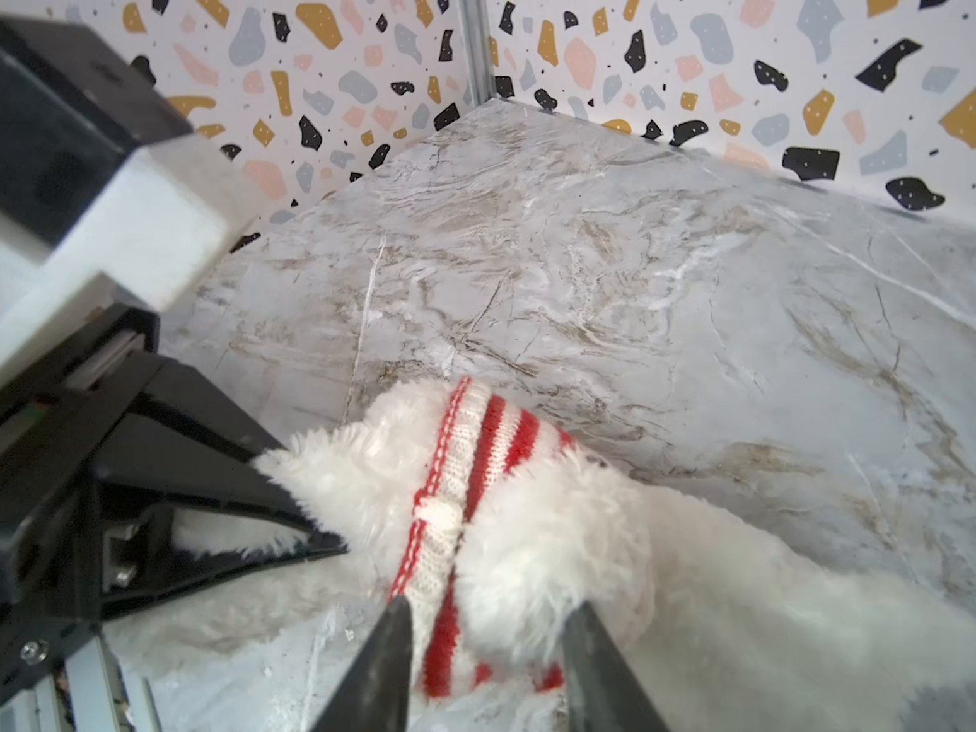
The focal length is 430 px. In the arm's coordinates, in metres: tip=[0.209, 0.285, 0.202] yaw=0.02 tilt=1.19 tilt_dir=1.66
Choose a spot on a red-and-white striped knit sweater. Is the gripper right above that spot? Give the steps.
Red-and-white striped knit sweater: pixel (491, 434)
Spot straight below the gripper: (539, 705)
Error right in the picture ≈ 0.000 m
Error up in the picture ≈ 0.053 m
Picture right, in the arm's axes = (cos(yaw), sin(yaw)) = (cos(0.02), sin(0.02)) = (1.000, 0.020)
Picture up, in the arm's axes = (-sin(yaw), cos(yaw)) = (-0.020, 1.000)
Move = error right · picture right + error up · picture up = 0.000 · (1.000, 0.020) + 0.053 · (-0.020, 1.000) = (-0.001, 0.053) m
Goal = tip + move = (0.209, 0.285) + (-0.001, 0.053) = (0.208, 0.338) m
Distance to move = √((-0.001)² + 0.053²) = 0.053 m
Lined up (within 0.02 m)? 0.053 ≥ 0.02, so no
